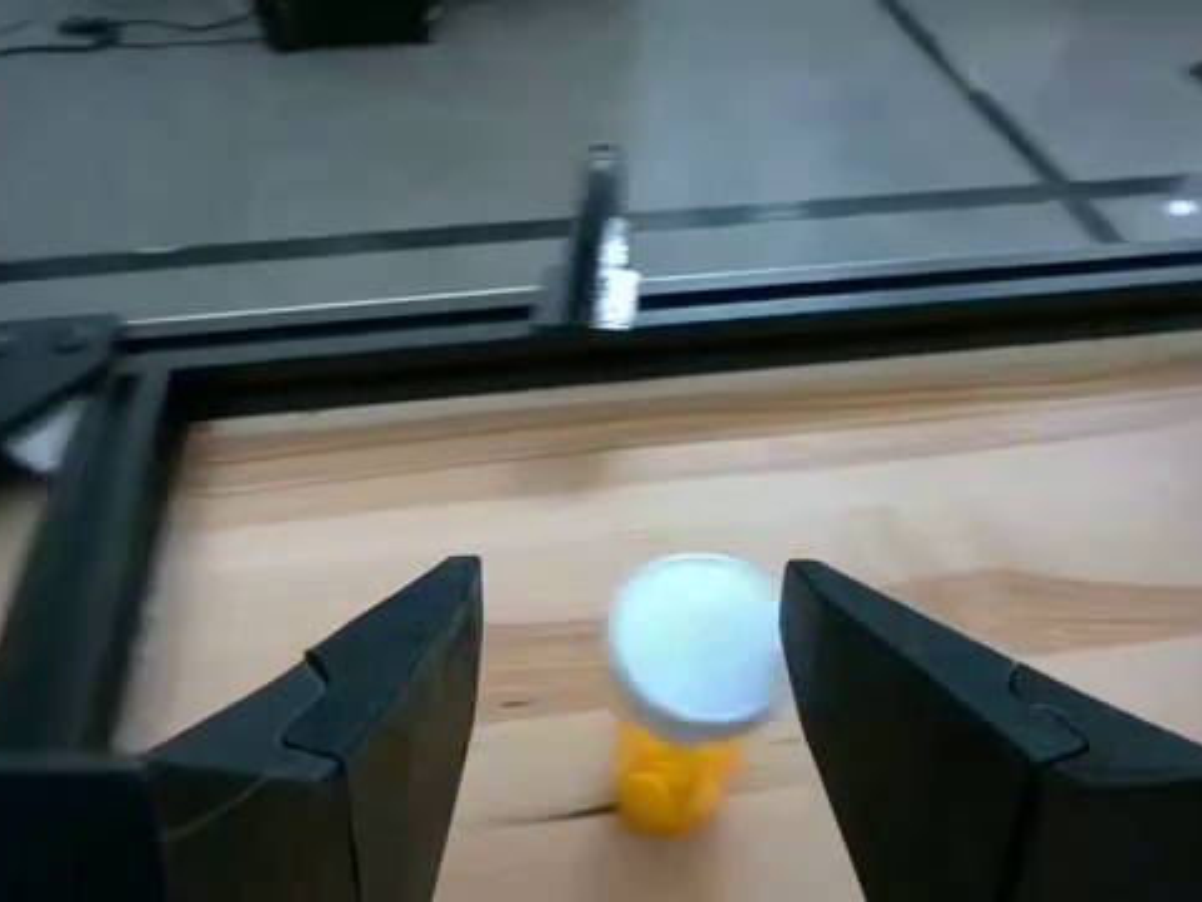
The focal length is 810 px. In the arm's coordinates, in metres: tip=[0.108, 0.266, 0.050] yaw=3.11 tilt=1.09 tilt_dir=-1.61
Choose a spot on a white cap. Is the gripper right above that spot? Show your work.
White cap: pixel (692, 682)
Where the gripper would land: (646, 616)
Error right in the image ≈ 0.005 m
Error up in the image ≈ -0.010 m
Image right, in the arm's axes = (cos(yaw), sin(yaw)) = (cos(3.11), sin(3.11)) = (-1.000, 0.032)
Image up, in the arm's axes = (-sin(yaw), cos(yaw)) = (-0.032, -1.000)
Move = error right × image right + error up × image up = 0.005 × (-1.000, 0.032) + (-0.010) × (-0.032, -1.000) = (-0.005, 0.010) m
Goal = tip + move = (0.108, 0.266) + (-0.005, 0.010) = (0.103, 0.276) m
Length of the move = √((-0.005)² + 0.010²) = 0.011 m
Lined up (within 0.02 m)? 0.011 < 0.02, so yes
